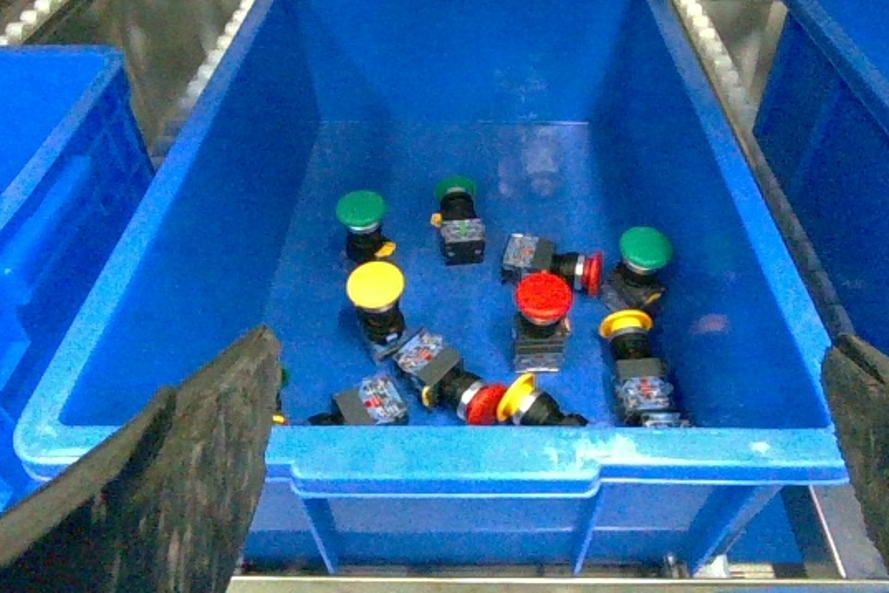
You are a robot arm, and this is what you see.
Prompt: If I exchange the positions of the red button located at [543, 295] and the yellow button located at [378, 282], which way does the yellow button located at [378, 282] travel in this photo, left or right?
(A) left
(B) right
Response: (B) right

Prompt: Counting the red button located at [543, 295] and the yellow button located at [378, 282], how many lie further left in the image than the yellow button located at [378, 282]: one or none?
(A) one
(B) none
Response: (B) none

